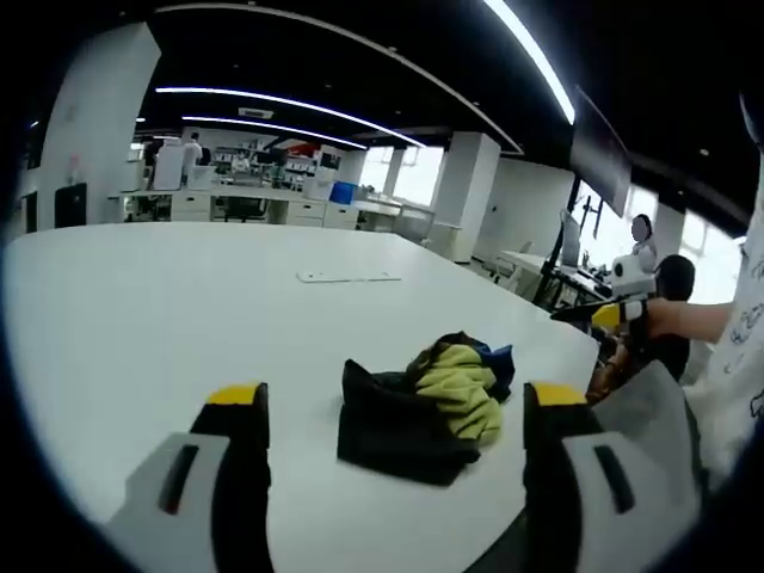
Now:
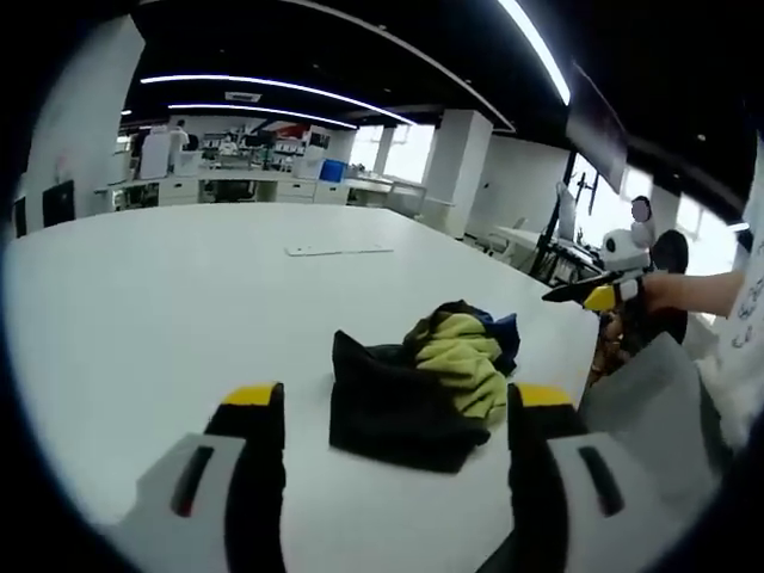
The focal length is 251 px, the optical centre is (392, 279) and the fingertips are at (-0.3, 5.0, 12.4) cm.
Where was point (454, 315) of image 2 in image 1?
[453, 346]
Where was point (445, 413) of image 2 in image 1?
[441, 434]
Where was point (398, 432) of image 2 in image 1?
[398, 449]
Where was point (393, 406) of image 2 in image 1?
[394, 426]
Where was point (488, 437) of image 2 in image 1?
[479, 457]
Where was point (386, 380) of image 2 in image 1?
[389, 404]
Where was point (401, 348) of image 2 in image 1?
[404, 376]
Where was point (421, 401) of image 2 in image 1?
[420, 423]
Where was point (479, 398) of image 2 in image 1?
[472, 421]
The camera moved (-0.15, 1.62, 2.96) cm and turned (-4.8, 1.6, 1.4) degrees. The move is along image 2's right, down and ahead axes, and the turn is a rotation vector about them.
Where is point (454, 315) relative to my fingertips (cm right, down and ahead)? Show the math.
Match in image 1: (453, 346)
Lens distortion: small
Without the rotation = (453, 346) rotated by (4.8, -1.6, -1.4) degrees = (446, 322)
Parallax in x = 446 - 454 = -8 px, too small to triangulate
Estimated depth: about 31.6 cm
Right of the camera: about 7.9 cm
Down from the camera: about 4.7 cm
Offset = (right, down, depth) - fingertips = (7.9, 4.7, 31.6) - (-0.3, 5.0, 12.4) = (8.2, -0.3, 19.2) cm
Would closing now pinch that exact spot? no
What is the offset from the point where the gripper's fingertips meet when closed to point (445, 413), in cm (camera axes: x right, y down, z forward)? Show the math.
Match in image 1: (441, 434)
Lens distortion: too large to triangulate
Estimated depth: about 20.8 cm
Right of the camera: about 5.0 cm
Down from the camera: about 12.6 cm
Offset = (right, down, depth) - fingertips = (5.0, 12.6, 20.8) - (-0.3, 5.0, 12.4) = (5.3, 7.6, 8.4) cm
Would closing now pinch that exact spot? no
